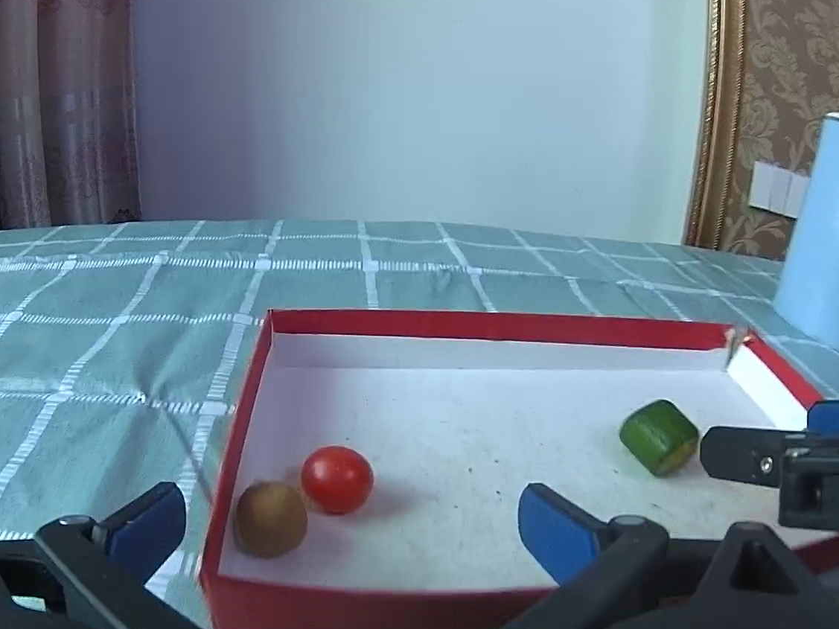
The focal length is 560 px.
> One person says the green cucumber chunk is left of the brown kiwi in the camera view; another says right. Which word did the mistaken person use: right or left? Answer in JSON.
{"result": "left"}
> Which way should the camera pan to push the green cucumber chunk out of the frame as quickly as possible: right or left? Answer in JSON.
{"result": "left"}
